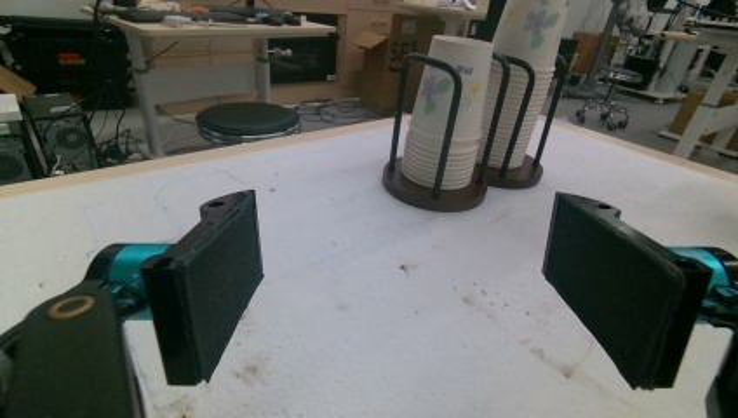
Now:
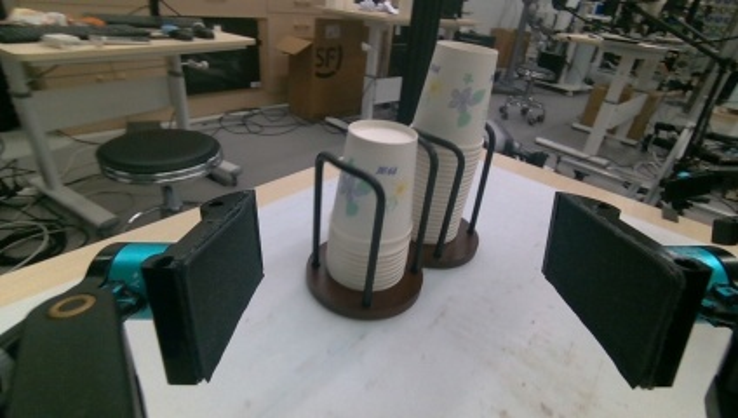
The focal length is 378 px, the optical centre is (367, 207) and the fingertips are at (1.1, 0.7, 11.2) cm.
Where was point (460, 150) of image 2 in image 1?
[532, 70]
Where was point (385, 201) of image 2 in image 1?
[460, 98]
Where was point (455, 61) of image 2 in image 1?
out of view
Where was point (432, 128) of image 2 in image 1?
[507, 49]
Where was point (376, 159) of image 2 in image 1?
[456, 58]
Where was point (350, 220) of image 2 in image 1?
[427, 118]
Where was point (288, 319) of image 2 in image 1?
[365, 202]
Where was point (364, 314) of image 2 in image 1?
[432, 205]
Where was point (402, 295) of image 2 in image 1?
[468, 196]
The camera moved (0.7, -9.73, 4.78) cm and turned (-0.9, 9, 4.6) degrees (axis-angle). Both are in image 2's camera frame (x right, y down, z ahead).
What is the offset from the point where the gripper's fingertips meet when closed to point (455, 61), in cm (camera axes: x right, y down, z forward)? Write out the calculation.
Match in image 1: out of view, so can't triangulate
Depth ≈ 30.8 cm
Right of the camera = (x - centre x) × depth / focal length = (455 - 367) × 30.8 / 378 = 7.2 cm
Down from the camera = (y - centre y) × depth / focal length = (61 - 207) × 30.8 / 378 = -11.9 cm
From the fingertips = (right, down, depth) - fingertips = (7.2, -11.9, 30.8) - (1.1, 0.7, 11.2) = (6.1, -12.6, 19.6) cm
If I closed now, would that point be between the fingertips? no
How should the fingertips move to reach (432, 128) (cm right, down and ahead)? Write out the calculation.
Match in image 1: (507, 49)
Lens distortion: small
Without the rotation = (507, 49) rotated by (0.9, -9, -4.6) degrees = (431, 41)
Parallax in y = 41 - 128 = -87 px
Pixels from centre = 41 - 207 = -166 px
Depth = (focal length × move down - pixels from centre × move ahead) / parallax = (378 × (-9.73) - (-166) × 4.78) / (-87) = (-3677.94 - (-793.48)) / (-87) = -2884.46 / (-87) = 33.2 cm
Right of the camera = (x - centre x) × depth / focal length = (432 - 367) × 33.2 / 378 = 5.7 cm
Down from the camera = (y - centre y) × depth / focal length = (128 - 207) × 33.2 / 378 = -6.9 cm
From the fingertips = (right, down, depth) - fingertips = (5.7, -6.9, 33.2) - (1.1, 0.7, 11.2) = (4.6, -7.6, 22.0) cm
If I closed now, would that point be between the fingertips? no
